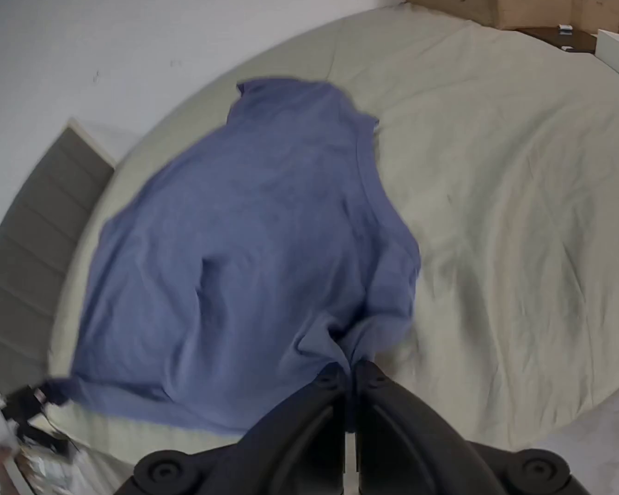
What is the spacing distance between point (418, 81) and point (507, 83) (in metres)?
0.127

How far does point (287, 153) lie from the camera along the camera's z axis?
297 mm

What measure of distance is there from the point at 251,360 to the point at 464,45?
1.869 feet

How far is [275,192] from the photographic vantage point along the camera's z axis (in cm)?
27.4

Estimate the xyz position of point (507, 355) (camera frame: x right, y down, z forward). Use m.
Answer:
(0.122, 0.068, 0.123)

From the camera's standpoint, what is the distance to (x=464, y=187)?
0.194 metres

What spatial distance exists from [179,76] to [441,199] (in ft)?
3.802

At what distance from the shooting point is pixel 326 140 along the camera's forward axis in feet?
0.915

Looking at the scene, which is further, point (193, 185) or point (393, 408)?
point (193, 185)

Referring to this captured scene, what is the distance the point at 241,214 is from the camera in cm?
28.2

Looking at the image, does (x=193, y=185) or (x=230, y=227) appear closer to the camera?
(x=230, y=227)

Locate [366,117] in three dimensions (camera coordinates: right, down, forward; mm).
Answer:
(65, -158, 288)

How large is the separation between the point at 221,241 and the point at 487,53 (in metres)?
0.498

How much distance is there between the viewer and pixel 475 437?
108 mm

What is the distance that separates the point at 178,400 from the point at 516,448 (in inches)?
10.49

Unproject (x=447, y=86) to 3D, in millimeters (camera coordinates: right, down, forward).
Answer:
(175, -220, 276)

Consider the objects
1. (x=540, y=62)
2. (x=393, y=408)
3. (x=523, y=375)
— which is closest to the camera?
(x=393, y=408)

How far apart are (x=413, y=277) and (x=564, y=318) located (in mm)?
116

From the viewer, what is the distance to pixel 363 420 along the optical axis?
7.9cm

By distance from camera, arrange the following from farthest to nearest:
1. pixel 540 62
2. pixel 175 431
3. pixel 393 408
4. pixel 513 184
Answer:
pixel 540 62 → pixel 175 431 → pixel 513 184 → pixel 393 408

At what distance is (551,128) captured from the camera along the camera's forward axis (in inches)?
7.05

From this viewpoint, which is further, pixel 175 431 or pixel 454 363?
pixel 175 431

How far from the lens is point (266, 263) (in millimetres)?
227
